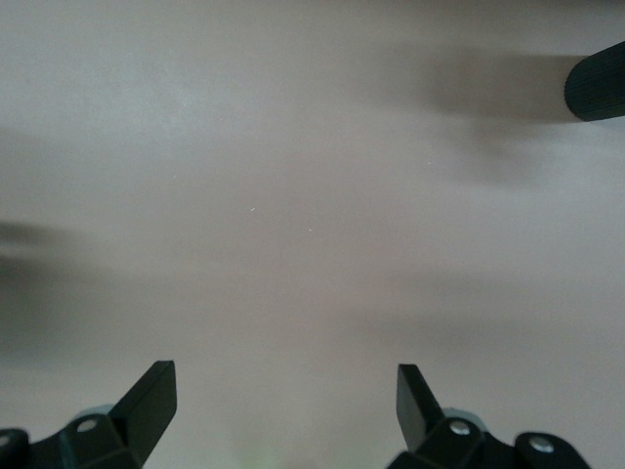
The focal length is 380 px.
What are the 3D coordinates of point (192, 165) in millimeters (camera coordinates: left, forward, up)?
(188, 582, 109)

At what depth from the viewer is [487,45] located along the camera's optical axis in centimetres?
55.4

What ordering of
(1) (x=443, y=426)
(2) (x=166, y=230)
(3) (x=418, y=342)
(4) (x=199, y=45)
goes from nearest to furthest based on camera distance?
(1) (x=443, y=426) → (4) (x=199, y=45) → (2) (x=166, y=230) → (3) (x=418, y=342)

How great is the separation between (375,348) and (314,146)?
349 mm

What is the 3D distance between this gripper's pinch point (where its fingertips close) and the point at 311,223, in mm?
444

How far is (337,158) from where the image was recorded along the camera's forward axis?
22.94 inches

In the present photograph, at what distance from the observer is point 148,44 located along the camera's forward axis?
1.802 feet

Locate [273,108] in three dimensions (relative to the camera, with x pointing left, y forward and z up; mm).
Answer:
(62, 568, 191)

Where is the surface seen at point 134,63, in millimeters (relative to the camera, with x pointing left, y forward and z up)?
(267, 554, 256)

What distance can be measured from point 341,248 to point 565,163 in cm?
37.7

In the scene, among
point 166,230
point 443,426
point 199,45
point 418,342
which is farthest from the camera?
point 418,342

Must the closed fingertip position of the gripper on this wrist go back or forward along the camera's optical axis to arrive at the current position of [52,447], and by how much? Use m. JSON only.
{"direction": "back", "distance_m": 0.061}

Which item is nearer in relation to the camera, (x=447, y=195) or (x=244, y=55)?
(x=244, y=55)

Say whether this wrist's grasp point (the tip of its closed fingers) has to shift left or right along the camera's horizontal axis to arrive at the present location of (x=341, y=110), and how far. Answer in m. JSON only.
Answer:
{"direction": "right", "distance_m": 0.051}

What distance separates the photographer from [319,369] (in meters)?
0.647

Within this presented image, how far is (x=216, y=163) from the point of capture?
1.909 feet

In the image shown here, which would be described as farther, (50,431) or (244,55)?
(50,431)

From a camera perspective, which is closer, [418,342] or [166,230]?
[166,230]

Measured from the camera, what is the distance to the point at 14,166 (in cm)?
57.9

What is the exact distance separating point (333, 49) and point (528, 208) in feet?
1.288

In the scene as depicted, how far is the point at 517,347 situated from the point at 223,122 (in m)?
0.609

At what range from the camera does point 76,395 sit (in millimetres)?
651

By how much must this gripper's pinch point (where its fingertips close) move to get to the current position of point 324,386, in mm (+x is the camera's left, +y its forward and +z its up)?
(-28, 488, -200)

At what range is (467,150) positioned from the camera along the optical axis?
582 millimetres

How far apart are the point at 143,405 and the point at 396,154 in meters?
0.527

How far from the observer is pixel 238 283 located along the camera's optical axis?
61.7cm

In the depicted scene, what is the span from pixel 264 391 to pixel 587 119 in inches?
26.52
